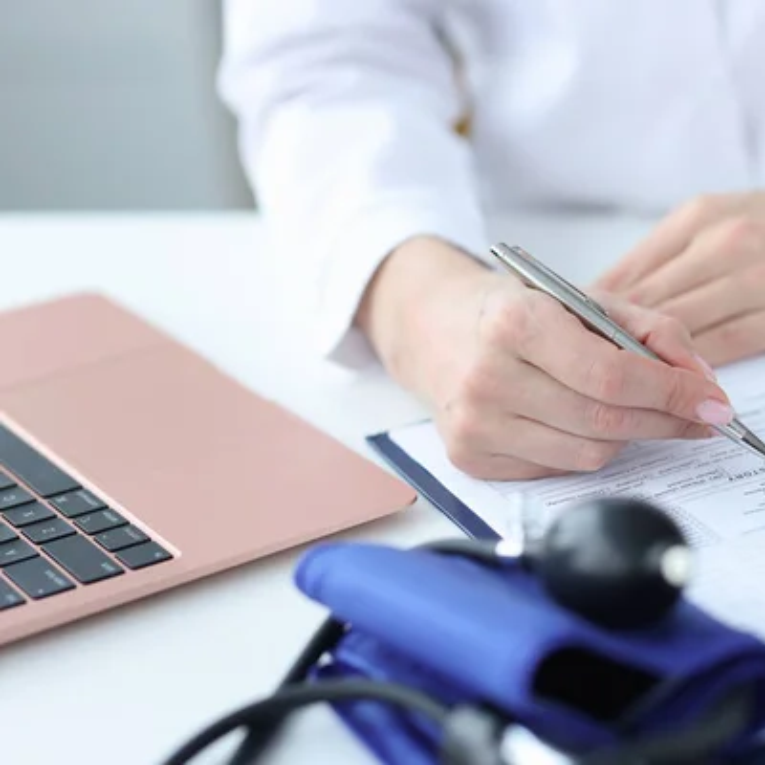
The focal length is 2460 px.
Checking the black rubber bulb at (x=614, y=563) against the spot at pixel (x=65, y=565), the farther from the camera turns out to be the spot at pixel (x=65, y=565).
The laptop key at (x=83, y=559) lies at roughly 89 cm from the camera.
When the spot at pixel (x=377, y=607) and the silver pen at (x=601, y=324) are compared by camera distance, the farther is the silver pen at (x=601, y=324).
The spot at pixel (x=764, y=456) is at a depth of 95 cm.
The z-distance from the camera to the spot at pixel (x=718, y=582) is 86 cm.
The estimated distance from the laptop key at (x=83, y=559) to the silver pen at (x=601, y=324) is 21 cm.
